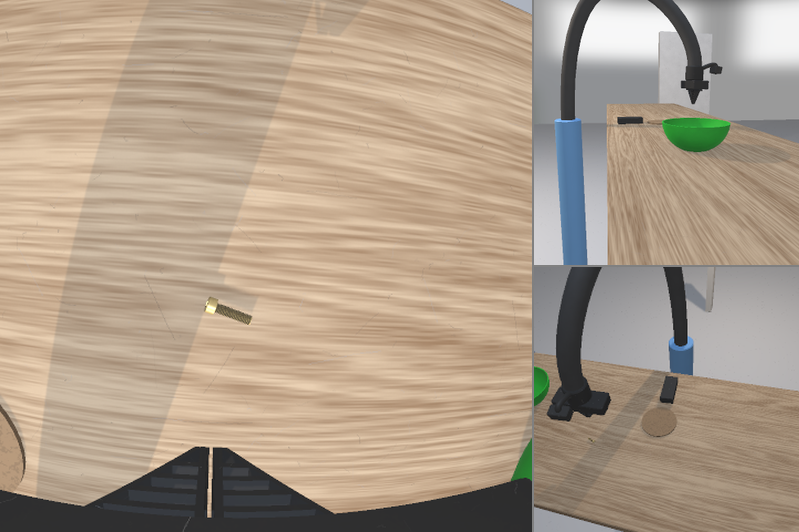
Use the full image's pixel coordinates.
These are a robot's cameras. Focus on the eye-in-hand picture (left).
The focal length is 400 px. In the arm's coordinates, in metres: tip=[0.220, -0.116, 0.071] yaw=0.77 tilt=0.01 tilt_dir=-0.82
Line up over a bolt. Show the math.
Bolt: pixel (225, 310)
Going straight down, the gripper lands at: (213, 352)
Error right in the picture ≈ 0.004 m
Error up in the picture ≈ 0.023 m
Picture right, in the arm's axes = (cos(yaw), sin(yaw)) = (cos(0.77), sin(0.77)) = (0.718, 0.696)
Picture up, in the arm's axes = (-sin(yaw), cos(yaw)) = (-0.696, 0.718)
Move = error right × picture right + error up × picture up = 0.004 × (0.718, 0.696) + 0.023 × (-0.696, 0.718) = (-0.013, 0.019) m
New position = tip + move = (0.220, -0.116) + (-0.013, 0.019) = (0.207, -0.097) m
Distance to move = √((-0.013)² + 0.019²) = 0.023 m
Already lined up (within 0.02 m)? 0.023 ≥ 0.02, so no
